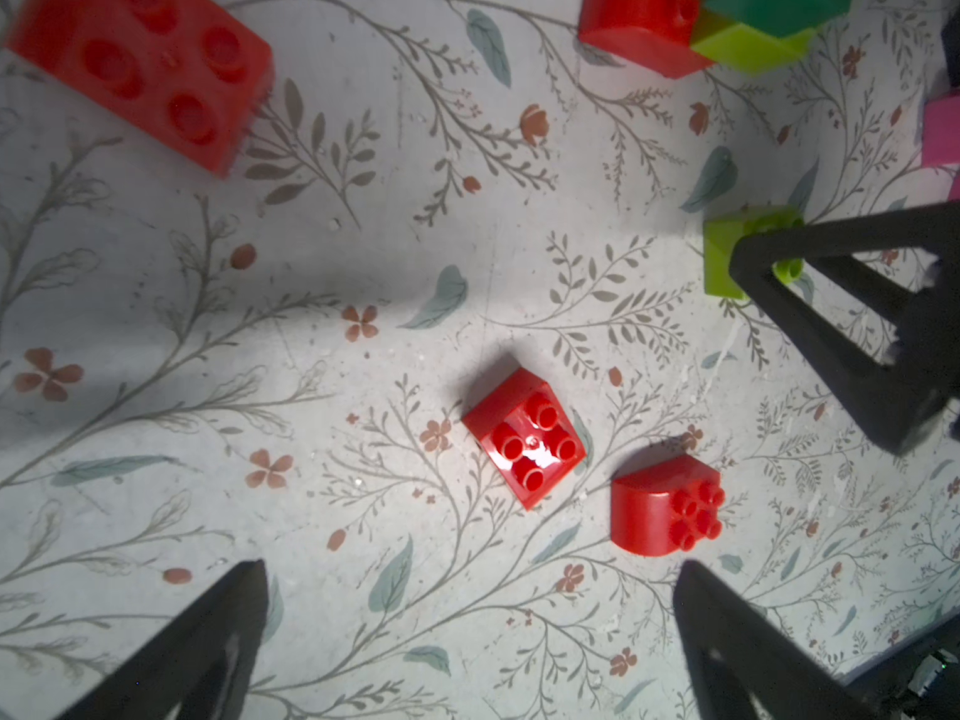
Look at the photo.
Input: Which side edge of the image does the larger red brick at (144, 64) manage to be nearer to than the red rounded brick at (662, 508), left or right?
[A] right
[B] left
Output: B
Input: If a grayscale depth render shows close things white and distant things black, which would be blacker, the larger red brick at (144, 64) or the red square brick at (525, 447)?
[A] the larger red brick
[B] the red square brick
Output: B
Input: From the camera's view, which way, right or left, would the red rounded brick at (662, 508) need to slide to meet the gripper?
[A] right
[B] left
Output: B
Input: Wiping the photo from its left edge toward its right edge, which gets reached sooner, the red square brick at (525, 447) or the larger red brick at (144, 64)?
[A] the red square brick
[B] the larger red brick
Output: B
